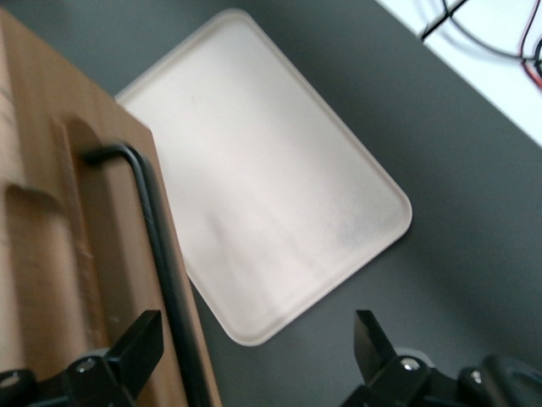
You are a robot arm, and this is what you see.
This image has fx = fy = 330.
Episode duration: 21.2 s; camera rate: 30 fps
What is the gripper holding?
nothing
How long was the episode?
21.2 s
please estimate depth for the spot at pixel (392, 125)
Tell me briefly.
42.0 centimeters or so.
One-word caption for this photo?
Workspace
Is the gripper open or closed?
open
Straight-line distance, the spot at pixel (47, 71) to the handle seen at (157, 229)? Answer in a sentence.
My estimate is 11.3 centimeters.
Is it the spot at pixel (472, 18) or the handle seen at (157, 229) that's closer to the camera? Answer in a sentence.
That's the handle seen at (157, 229).
